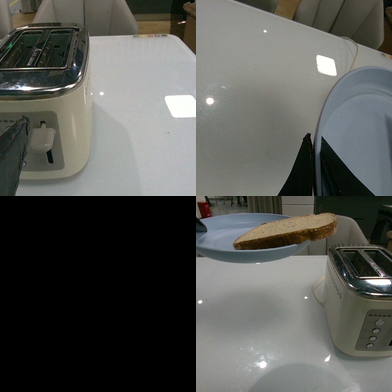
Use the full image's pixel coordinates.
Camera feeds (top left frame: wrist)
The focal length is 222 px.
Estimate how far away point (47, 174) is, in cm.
31.1
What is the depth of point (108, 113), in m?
0.494
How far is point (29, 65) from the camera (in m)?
0.310
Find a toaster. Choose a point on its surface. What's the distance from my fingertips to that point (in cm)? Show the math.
Where the fingertips would meet: pixel (110, 120), depth ~ 10.0 cm
Toaster: pixel (33, 95), depth ~ 24.5 cm
Ahead = object depth - fingertip depth = 24.5 - 10.0 = 14.5 cm
Right of the fingertips ~ -7.4 cm
Down from the fingertips ~ 0.6 cm
Distance = sqrt(ahead**2 + right**2 + down**2) = sqrt(14.5**2 + (-7.4)**2 + 0.6**2) = 16.3 cm
